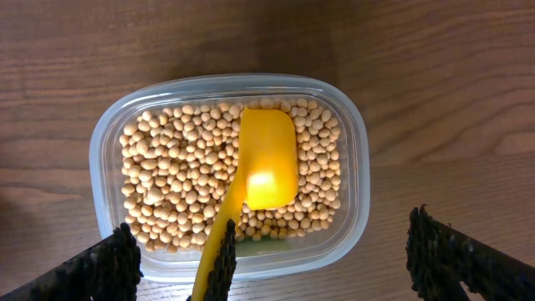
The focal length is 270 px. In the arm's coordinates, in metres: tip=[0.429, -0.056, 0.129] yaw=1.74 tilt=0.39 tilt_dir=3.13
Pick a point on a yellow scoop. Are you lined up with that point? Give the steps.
Yellow scoop: at (264, 183)
Spot straight below the gripper: (257, 204)
Error right in the picture ≈ 0.003 m
Error up in the picture ≈ 0.014 m
Picture right, in the arm's axes = (cos(yaw), sin(yaw)) = (cos(1.74), sin(1.74)) = (-0.168, 0.986)
Picture up, in the arm's axes = (-sin(yaw), cos(yaw)) = (-0.986, -0.168)
Move = error right × picture right + error up × picture up = 0.003 × (-0.168, 0.986) + 0.014 × (-0.986, -0.168) = (-0.014, 0.001) m
New position = tip + move = (0.429, -0.056) + (-0.014, 0.001) = (0.415, -0.055) m
Distance to move = √((-0.014)² + 0.001²) = 0.014 m
Lined up (within 0.02 m)? 0.014 < 0.02, so yes
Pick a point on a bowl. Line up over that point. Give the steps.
Bowl: at (270, 258)
Spot straight below the gripper: (257, 204)
Error right in the picture ≈ 0.008 m
Error up in the picture ≈ -0.036 m
Picture right, in the arm's axes = (cos(yaw), sin(yaw)) = (cos(1.74), sin(1.74)) = (-0.168, 0.986)
Picture up, in the arm's axes = (-sin(yaw), cos(yaw)) = (-0.986, -0.168)
Move = error right × picture right + error up × picture up = 0.008 × (-0.168, 0.986) + (-0.036) × (-0.986, -0.168) = (0.034, 0.014) m
New position = tip + move = (0.429, -0.056) + (0.034, 0.014) = (0.463, -0.042) m
Distance to move = √(0.034² + 0.014²) = 0.037 m
Lined up to begin with (within 0.02 m)? 0.037 ≥ 0.02, so no
